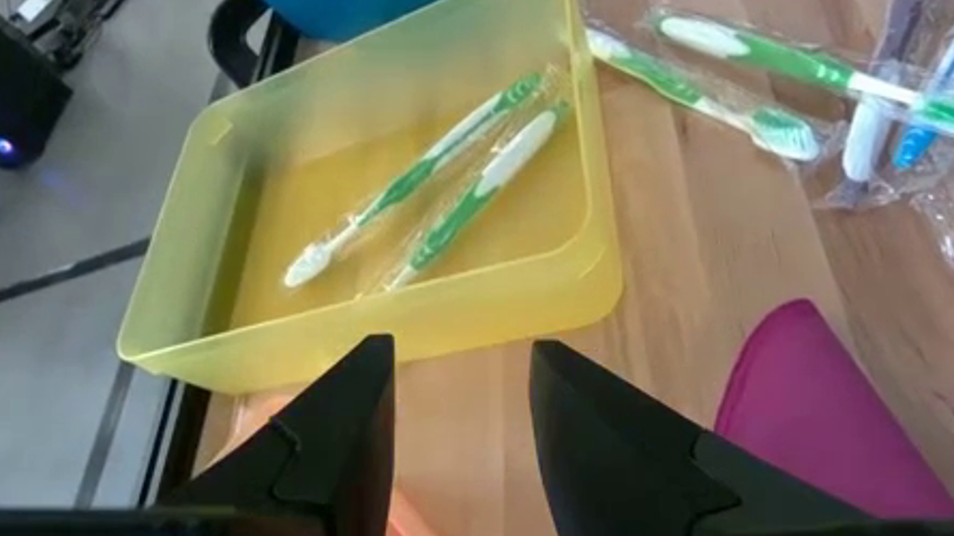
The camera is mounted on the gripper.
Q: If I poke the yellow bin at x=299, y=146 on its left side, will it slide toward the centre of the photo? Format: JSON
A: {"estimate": "yes"}
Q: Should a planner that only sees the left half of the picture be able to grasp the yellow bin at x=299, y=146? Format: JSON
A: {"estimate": "yes"}
